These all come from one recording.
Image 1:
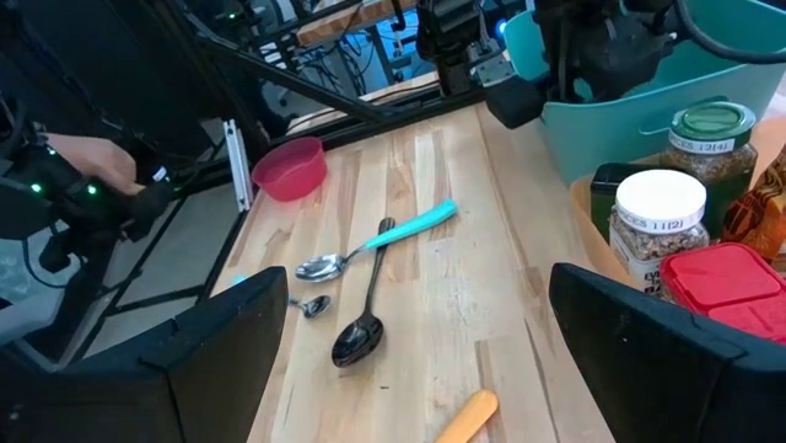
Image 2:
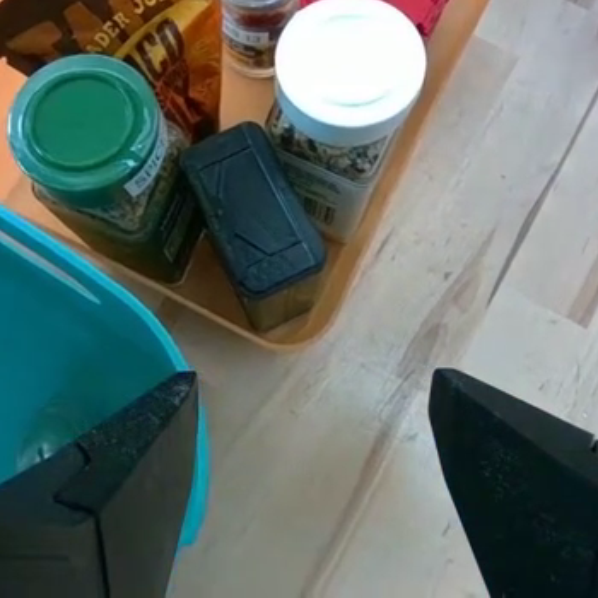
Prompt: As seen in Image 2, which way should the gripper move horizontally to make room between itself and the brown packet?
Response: right

